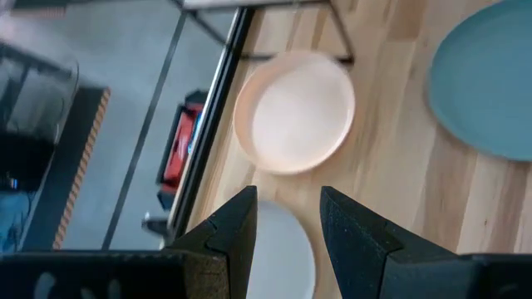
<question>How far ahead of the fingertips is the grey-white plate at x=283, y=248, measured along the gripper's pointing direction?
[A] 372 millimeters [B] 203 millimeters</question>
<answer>B</answer>
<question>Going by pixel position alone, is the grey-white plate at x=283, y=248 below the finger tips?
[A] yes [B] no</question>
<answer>A</answer>
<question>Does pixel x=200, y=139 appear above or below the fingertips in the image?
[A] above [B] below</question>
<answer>A</answer>
